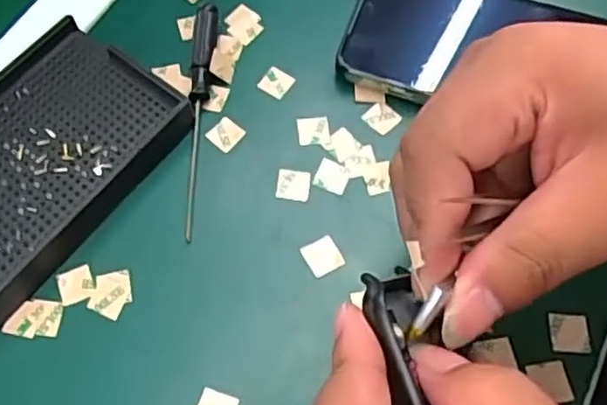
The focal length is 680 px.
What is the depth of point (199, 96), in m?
0.34
